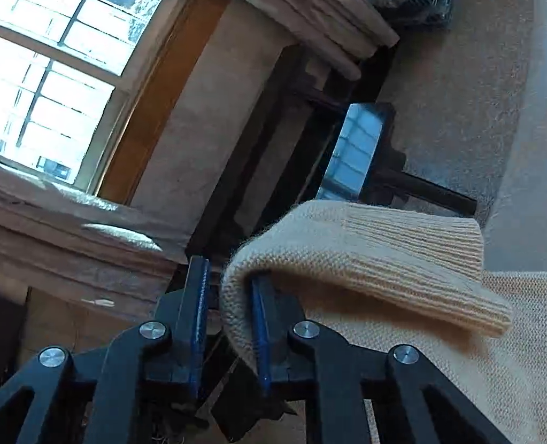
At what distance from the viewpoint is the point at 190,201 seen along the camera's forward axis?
141.4cm

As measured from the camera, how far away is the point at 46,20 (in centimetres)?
100.4

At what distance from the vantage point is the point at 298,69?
1.260m

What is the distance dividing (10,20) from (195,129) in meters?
1.071

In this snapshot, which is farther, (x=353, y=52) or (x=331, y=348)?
(x=353, y=52)

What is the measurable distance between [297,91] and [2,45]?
4.555 ft

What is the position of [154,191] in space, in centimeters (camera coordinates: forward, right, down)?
(133.0, -50.5, -12.8)

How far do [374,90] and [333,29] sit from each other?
34.8 centimetres

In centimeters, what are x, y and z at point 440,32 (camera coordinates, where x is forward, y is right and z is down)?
(111.6, 76.7, -77.9)

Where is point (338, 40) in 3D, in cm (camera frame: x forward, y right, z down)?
(121.2, 29.8, -74.6)

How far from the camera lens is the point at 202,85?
1.239 m

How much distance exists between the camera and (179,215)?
141.8 centimetres

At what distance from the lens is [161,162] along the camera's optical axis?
129.5 centimetres

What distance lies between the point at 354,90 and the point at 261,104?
44.3cm

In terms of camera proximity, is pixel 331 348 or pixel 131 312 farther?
pixel 131 312

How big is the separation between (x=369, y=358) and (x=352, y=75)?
4.817ft

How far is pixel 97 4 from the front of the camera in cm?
107.6

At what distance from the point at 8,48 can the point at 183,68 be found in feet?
2.855

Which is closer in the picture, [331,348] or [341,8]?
[331,348]

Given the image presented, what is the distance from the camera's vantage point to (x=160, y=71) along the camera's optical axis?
1.172 m

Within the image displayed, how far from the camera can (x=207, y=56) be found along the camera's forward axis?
1200 millimetres
